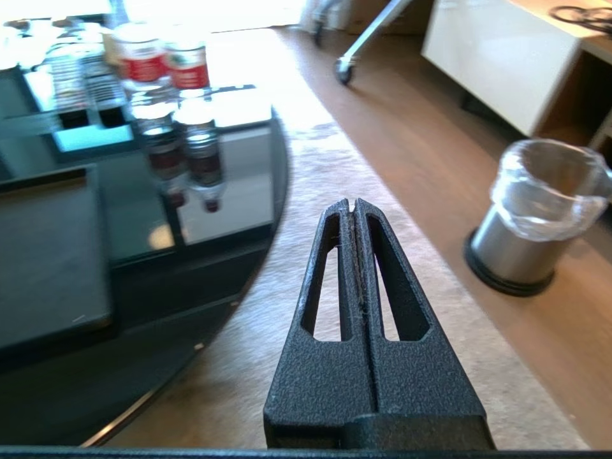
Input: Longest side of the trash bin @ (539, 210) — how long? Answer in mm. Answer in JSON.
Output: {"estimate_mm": 366}
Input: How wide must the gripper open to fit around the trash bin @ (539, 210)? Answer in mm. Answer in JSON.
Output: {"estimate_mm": 196}
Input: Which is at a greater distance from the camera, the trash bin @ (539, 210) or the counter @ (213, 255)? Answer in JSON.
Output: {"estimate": "trash bin"}
